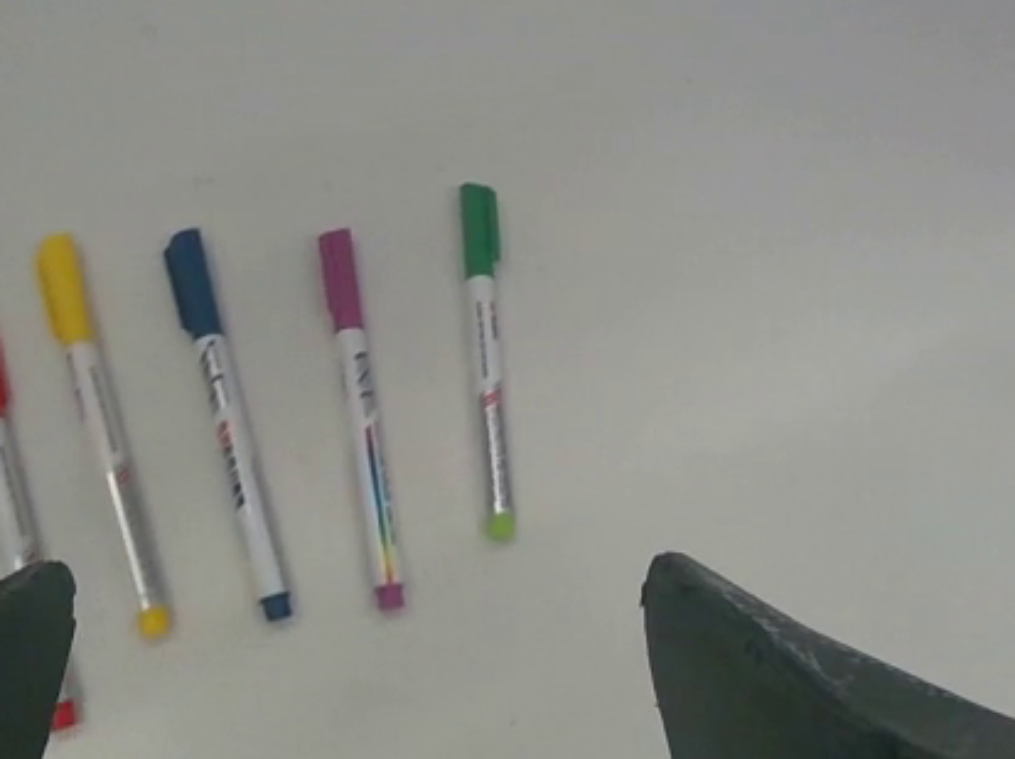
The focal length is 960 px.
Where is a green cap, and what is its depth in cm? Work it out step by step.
Pixel: (478, 200)
Opposite edges: (478, 184), (483, 272)
Size in pixels = √((483 − 478)² + (272 − 184)²) = 88 px
True size ≈ 3.6 cm
Distance = focal length × true size ÷ size in pixels = 960 × 3.6 ÷ 88 = 39.3 cm
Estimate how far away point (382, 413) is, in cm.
34.5
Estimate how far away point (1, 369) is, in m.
0.320
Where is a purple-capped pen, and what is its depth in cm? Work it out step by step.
Pixel: (340, 278)
Opposite edges: (333, 233), (390, 609)
Size in pixels = √((390 − 333)² + (609 − 233)²) = 380 px
True size ≈ 13.8 cm
Distance = focal length × true size ÷ size in pixels = 960 × 13.8 ÷ 380 = 34.9 cm
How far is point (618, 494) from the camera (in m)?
0.354
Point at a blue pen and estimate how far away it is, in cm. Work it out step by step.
Pixel: (188, 254)
Opposite edges: (179, 234), (276, 620)
Size in pixels = √((276 − 179)² + (620 − 234)²) = 398 px
True size ≈ 14.0 cm
Distance = focal length × true size ÷ size in pixels = 960 × 14.0 ÷ 398 = 33.8 cm
